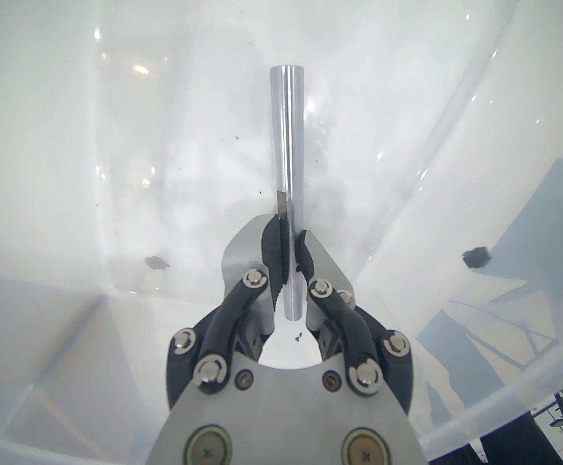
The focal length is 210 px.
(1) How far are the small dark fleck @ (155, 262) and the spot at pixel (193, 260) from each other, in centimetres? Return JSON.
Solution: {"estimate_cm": 3.0}
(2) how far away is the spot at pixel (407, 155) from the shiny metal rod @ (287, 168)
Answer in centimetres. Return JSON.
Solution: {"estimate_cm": 6.7}
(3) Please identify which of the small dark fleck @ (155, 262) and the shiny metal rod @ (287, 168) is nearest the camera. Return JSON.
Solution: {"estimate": "shiny metal rod"}
